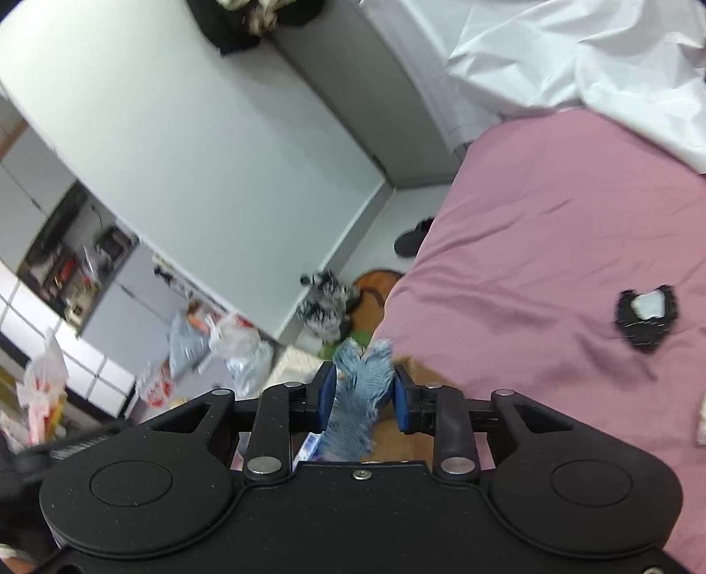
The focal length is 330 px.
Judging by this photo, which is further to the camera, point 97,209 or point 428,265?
point 97,209

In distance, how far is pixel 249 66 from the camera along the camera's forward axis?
1048 mm

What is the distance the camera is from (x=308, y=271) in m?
1.35

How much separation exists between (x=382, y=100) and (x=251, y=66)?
1.831 feet

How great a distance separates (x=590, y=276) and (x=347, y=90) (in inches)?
49.90

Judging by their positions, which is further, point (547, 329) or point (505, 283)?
point (505, 283)

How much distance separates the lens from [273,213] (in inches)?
48.27

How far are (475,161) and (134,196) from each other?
3.408ft

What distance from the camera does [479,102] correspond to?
1.560 feet

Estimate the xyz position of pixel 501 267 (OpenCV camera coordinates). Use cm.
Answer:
(13.9, -2.4, 30.8)

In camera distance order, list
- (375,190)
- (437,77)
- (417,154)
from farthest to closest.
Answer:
1. (375,190)
2. (417,154)
3. (437,77)

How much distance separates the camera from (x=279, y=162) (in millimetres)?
1213

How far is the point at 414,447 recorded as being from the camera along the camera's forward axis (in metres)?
0.24

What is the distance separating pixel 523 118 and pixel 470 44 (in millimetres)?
154

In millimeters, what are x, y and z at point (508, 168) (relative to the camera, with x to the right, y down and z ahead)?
(193, -161, 384)

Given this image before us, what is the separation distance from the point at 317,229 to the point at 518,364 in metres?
1.20

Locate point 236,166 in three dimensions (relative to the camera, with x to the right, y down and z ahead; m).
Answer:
(-0.466, -0.462, 1.102)

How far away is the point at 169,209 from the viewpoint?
97.3cm

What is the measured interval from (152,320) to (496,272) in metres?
2.29

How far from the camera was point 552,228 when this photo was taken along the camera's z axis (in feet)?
0.95

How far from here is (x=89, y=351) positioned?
75.96 inches

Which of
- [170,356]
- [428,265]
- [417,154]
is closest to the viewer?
[428,265]
